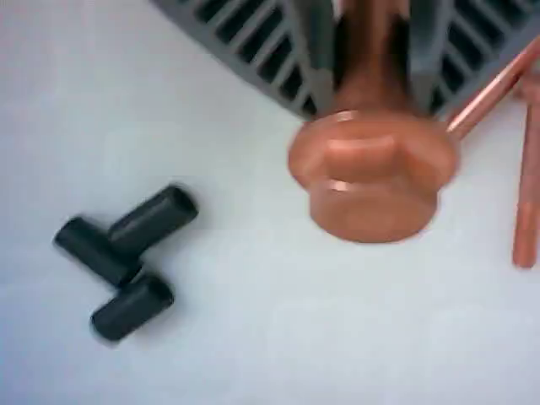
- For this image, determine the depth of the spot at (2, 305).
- 0.279 metres.
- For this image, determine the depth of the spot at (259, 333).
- 0.293 metres.
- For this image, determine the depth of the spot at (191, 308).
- 0.292 metres.
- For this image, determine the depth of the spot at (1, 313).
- 0.277 metres.
